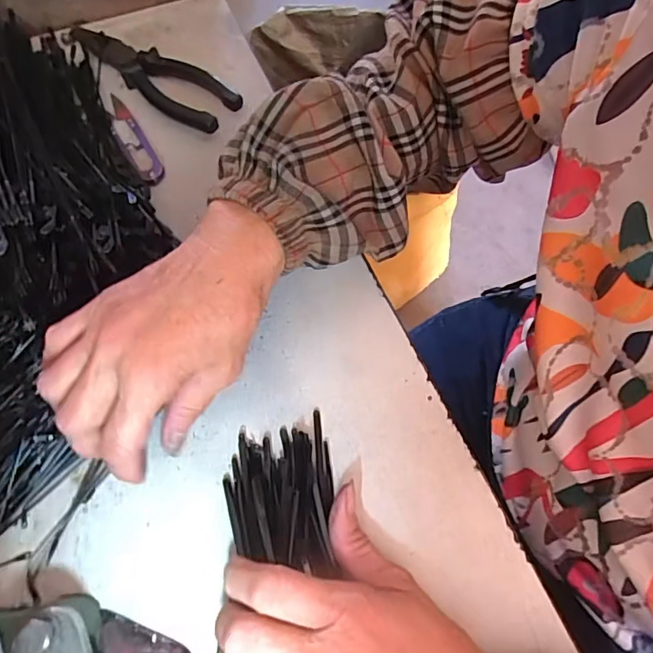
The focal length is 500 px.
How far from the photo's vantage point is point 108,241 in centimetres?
32.3

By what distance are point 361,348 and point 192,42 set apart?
32.3 centimetres

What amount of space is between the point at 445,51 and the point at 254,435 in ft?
0.825

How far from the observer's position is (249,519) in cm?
28.6

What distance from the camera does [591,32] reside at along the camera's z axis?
21.2cm

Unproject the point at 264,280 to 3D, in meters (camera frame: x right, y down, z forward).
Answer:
(-0.033, -0.025, 0.269)

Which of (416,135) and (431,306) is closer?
(416,135)

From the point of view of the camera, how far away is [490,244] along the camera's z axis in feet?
3.912

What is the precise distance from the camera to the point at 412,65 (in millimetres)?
289

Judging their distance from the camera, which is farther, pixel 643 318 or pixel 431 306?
pixel 431 306

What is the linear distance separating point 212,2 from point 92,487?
0.431 metres

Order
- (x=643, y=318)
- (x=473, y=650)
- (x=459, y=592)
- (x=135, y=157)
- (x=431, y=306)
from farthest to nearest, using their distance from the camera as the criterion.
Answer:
(x=431, y=306) → (x=135, y=157) → (x=459, y=592) → (x=473, y=650) → (x=643, y=318)

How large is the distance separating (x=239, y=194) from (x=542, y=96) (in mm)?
170

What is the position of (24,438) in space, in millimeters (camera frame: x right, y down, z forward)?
(-172, 63, 300)

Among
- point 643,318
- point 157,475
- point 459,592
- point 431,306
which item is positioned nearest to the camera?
point 643,318

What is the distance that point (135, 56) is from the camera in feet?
1.378

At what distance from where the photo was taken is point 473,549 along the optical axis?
28.4 cm

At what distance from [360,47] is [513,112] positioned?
0.532m

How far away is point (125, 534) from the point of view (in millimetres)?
295

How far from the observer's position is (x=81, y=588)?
11.25 inches

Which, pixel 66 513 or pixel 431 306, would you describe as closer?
pixel 66 513

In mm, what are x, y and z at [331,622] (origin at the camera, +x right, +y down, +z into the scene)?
(3, 131, 231)

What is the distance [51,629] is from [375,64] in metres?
0.335
